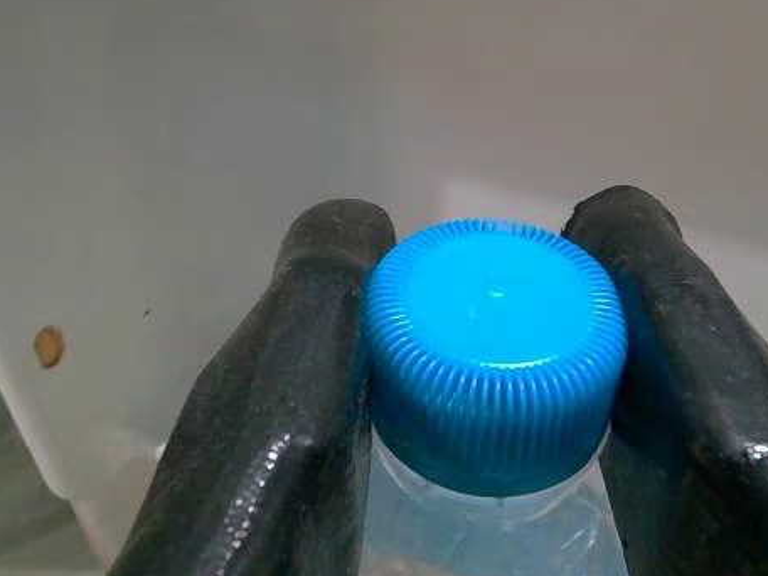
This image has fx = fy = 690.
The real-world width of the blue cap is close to 0.026 metres.
